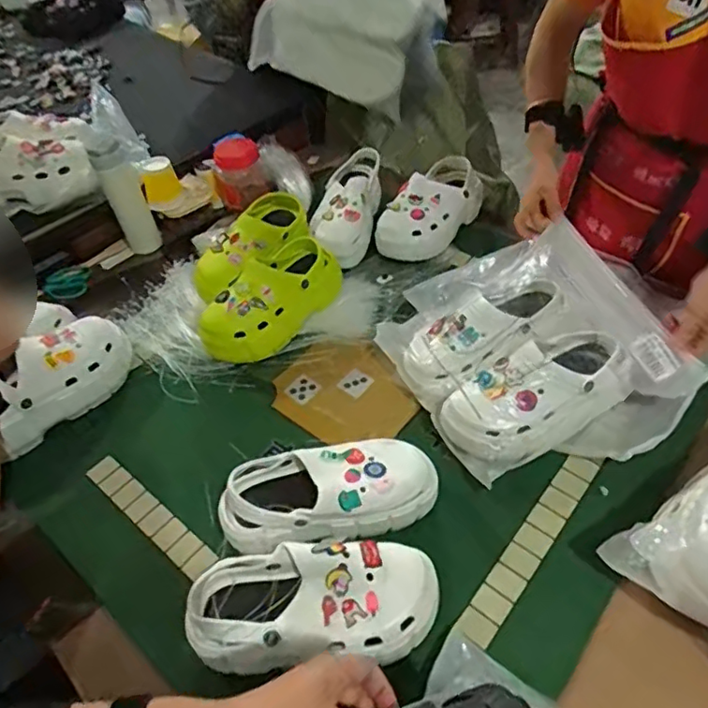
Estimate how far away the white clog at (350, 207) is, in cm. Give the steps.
Opposite edges: (375, 149), (338, 263)
Real size: about 22.1 cm
Size in the image = sqrt((375 - 338)^2 + (263 - 149)^2) = 120 px
Focal length: about 580 px
Distance from the camera = focal length * real size / size in the image = 580 * 22.1 / 120 = 106.8 cm
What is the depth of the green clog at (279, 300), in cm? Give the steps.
Opposite edges: (210, 356), (324, 249)
Real size: about 25.0 cm
Size in the image = sqrt((324 - 210)^2 + (356 - 249)^2) = 156 px
Distance from the camera = focal length * real size / size in the image = 580 * 25.0 / 156 = 92.9 cm
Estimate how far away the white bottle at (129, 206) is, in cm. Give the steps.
Opposite edges: (105, 144), (150, 254)
Real size: about 22.8 cm
Size in the image = sqrt((150 - 105)^2 + (254 - 144)^2) = 119 px
Distance from the camera = focal length * real size / size in the image = 580 * 22.8 / 119 = 111.1 cm
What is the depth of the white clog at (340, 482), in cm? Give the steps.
Opposite edges: (217, 509), (437, 475)
Real size: about 27.2 cm
Size in the image = sqrt((437 - 217)^2 + (509 - 475)^2) = 223 px
Distance from the camera = focal length * real size / size in the image = 580 * 27.2 / 223 = 70.7 cm
